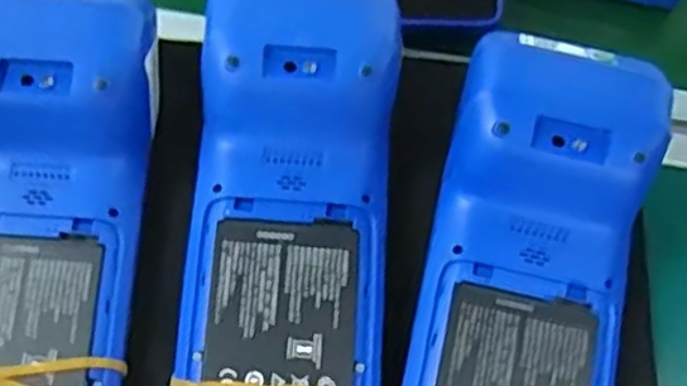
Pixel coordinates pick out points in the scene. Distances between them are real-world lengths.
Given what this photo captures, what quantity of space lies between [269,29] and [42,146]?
0.346 ft

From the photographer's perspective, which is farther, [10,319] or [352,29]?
[352,29]

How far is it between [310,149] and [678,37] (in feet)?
1.977

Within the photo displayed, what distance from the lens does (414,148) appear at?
0.362m

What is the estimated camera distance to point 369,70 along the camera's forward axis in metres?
0.329

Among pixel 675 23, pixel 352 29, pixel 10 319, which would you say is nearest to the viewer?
pixel 10 319

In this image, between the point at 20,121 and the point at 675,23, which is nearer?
the point at 20,121

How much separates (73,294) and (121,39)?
106 millimetres

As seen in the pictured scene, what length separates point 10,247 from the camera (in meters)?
0.317

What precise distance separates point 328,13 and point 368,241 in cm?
9.6

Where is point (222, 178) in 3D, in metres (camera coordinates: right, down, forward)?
(-0.051, -0.006, 0.336)

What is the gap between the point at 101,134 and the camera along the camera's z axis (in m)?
0.328

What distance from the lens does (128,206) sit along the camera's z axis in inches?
13.09

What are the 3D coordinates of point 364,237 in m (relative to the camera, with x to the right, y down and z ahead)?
(0.008, 0.019, 0.331)

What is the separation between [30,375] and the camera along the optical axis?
0.975 feet

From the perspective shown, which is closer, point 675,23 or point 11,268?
point 11,268

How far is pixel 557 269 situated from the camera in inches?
13.05

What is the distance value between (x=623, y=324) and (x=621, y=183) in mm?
58

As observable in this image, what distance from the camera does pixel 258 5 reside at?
338 mm

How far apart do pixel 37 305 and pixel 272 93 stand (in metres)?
0.127

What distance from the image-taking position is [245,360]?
0.307 meters

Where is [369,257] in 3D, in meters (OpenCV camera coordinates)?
(0.010, 0.027, 0.329)

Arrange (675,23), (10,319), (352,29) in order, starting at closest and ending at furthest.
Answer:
1. (10,319)
2. (352,29)
3. (675,23)
